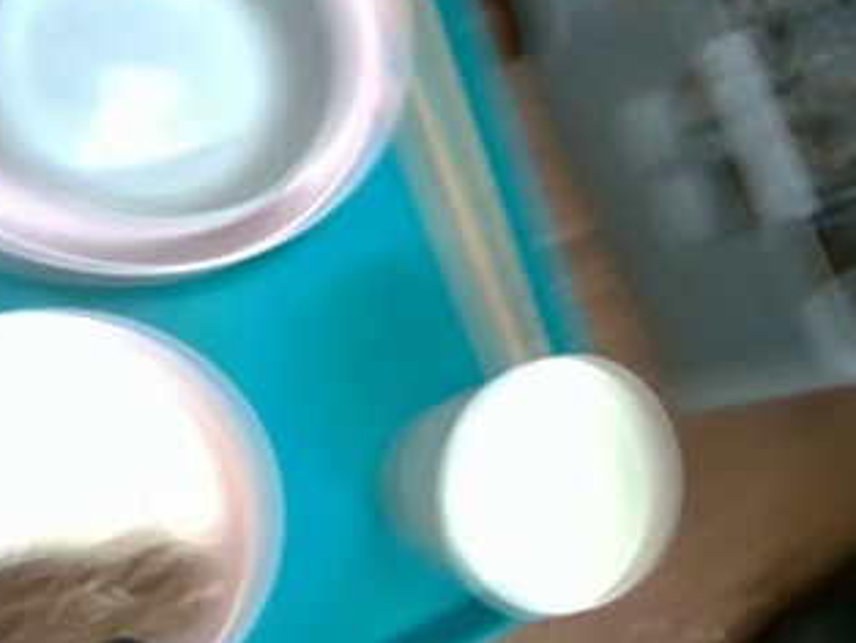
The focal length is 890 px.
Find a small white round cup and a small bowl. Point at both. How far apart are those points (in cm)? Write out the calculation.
Small white round cup: at (537, 482), depth ≈ 29.8 cm
Small bowl: at (94, 56), depth ≈ 29.9 cm
Difference across the image ≈ 20.8 cm
Depth difference = 29.9 − 29.8 = 0.1 cm
Distance = √(difference across the image² + depth difference²) = √(20.8² + 0.1²) = 20.8 cm
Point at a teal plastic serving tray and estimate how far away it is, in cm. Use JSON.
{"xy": [367, 321], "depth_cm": 34.8}
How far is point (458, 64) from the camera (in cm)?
36.2
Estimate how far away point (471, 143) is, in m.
0.367
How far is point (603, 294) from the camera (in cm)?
37.8
